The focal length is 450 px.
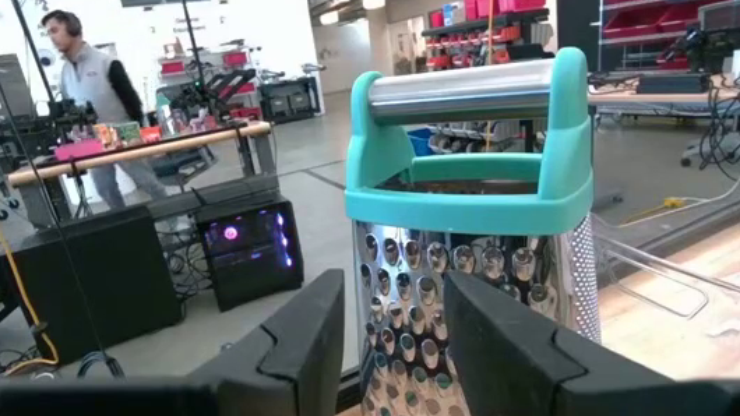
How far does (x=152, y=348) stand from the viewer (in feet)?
6.553

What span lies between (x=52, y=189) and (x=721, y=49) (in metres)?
3.441

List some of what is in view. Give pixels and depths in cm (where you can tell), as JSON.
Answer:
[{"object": "person wearing headphones", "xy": [94, 85]}, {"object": "workbench", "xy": [144, 148], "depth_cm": 217.0}, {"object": "computer tower", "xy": [252, 244], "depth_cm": 228.3}]

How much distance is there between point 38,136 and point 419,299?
267.5 centimetres

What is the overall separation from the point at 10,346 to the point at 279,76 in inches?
137.91

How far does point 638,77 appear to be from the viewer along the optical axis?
7.171 feet

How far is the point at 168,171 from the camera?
8.386ft

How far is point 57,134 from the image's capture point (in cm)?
222.0

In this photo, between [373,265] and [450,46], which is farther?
[450,46]

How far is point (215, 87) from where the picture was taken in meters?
2.780

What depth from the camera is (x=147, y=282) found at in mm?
2082

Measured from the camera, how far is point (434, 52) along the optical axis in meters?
3.524

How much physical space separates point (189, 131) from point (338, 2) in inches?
118.42

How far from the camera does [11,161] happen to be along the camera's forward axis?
223.9 cm

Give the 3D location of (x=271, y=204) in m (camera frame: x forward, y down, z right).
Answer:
(2.306, -0.017, -0.505)

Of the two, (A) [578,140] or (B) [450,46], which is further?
(B) [450,46]

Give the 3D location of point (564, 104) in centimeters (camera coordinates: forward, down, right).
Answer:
(18.5, -4.2, 7.8)

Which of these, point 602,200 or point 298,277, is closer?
point 298,277
